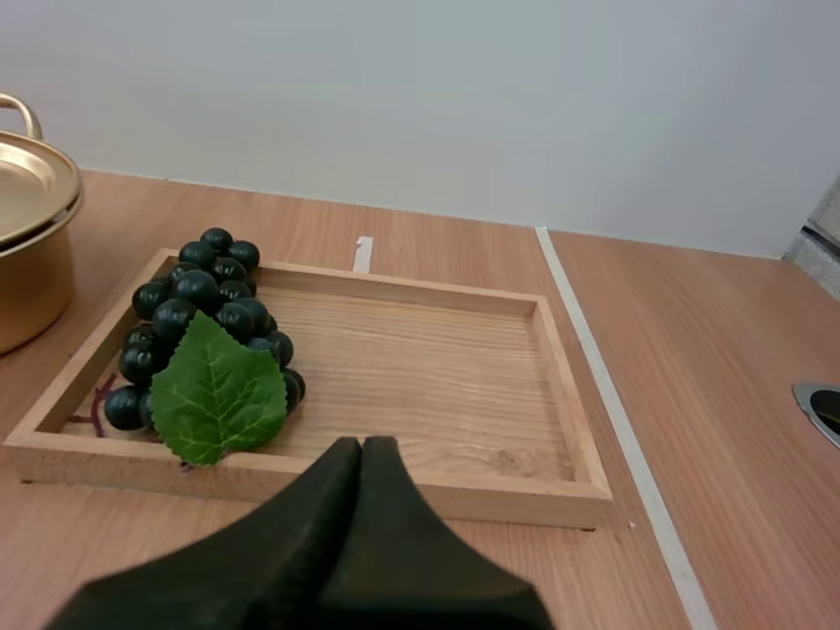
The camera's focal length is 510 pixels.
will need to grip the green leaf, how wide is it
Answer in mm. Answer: 52 mm
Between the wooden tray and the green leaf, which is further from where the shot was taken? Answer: the wooden tray
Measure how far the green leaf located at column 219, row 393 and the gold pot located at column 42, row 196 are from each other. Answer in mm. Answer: 169 mm
